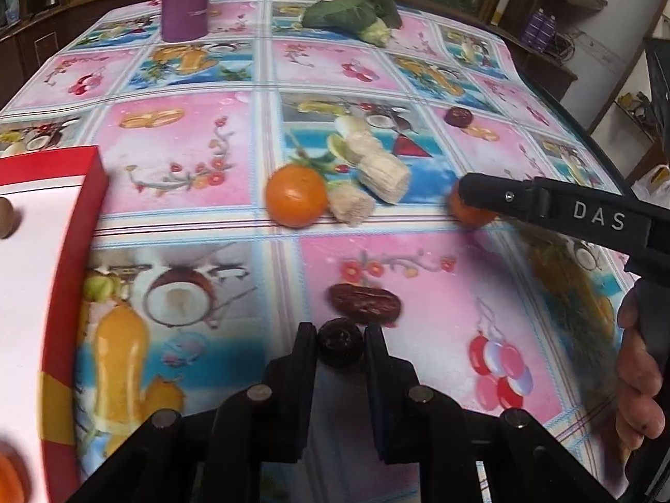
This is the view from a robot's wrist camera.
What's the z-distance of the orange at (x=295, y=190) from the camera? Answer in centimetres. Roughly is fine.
15 centimetres
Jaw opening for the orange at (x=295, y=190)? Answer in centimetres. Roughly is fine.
3 centimetres
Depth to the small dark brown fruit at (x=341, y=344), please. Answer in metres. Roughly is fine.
0.12 metres
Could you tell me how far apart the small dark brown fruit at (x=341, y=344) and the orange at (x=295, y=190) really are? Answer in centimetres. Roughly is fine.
7 centimetres
